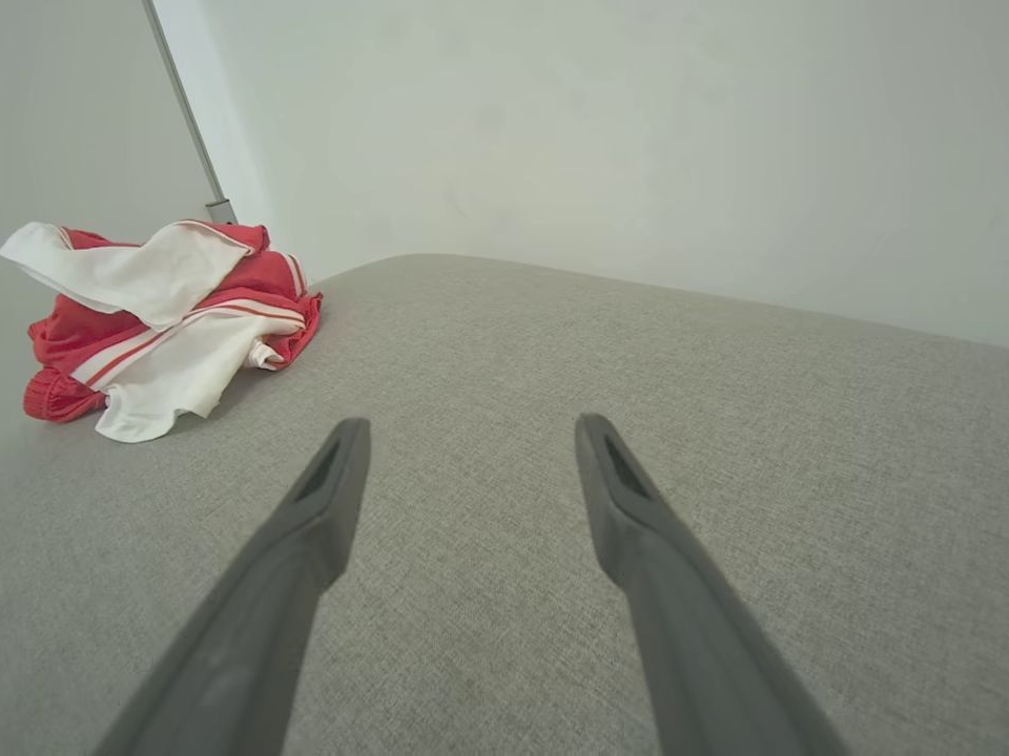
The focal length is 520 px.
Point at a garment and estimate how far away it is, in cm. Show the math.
Position in the image: (127, 365)
Edges: (29, 333), (314, 329)
Apparent span = √((314 - 29)² + (333 - 329)²) = 285 px
Real span ≈ 18.5 cm
Depth = focal length × real span / apparent span = 520 × 18.5 / 285 = 33.8 cm
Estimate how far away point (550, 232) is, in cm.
62.8
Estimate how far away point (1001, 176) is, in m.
0.360
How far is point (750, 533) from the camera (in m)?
0.174
